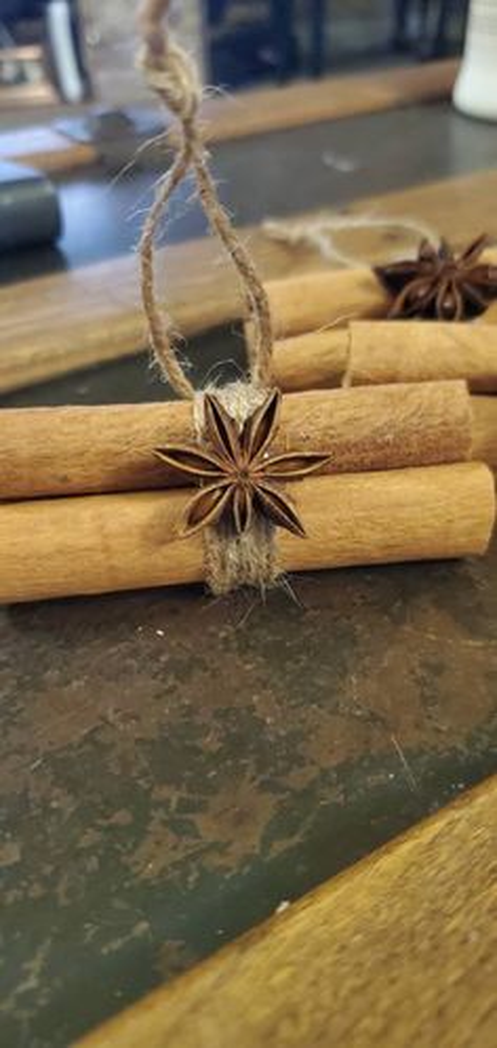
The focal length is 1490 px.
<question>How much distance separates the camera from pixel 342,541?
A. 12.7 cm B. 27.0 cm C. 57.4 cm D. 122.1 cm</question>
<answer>B</answer>
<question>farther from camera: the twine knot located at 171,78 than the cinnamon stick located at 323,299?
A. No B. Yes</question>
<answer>A</answer>
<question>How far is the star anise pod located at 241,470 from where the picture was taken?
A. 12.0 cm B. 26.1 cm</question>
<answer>B</answer>
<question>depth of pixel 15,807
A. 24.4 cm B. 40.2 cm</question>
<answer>A</answer>
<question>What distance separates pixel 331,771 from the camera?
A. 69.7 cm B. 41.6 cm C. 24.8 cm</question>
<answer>C</answer>
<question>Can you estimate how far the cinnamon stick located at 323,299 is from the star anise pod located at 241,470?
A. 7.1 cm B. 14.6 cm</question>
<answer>A</answer>
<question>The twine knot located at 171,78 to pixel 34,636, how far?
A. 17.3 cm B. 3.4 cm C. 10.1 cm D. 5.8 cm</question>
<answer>C</answer>
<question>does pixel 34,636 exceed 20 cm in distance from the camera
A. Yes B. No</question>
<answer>A</answer>
